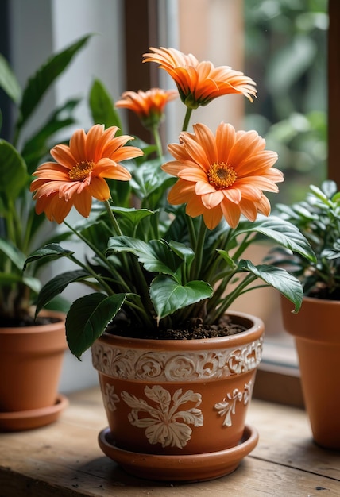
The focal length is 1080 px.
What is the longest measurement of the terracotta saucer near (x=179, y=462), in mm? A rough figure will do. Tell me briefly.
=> Roughly 133 millimeters.
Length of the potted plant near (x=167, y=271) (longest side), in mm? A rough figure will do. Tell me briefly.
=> Somewhere around 374 millimeters.
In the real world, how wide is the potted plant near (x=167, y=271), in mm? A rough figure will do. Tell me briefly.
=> I'd say 247 millimeters.
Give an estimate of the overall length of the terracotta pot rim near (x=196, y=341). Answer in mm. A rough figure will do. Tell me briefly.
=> Estimated 142 millimeters.
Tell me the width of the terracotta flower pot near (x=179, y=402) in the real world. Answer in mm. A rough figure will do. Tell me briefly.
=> It's about 144 millimeters across.
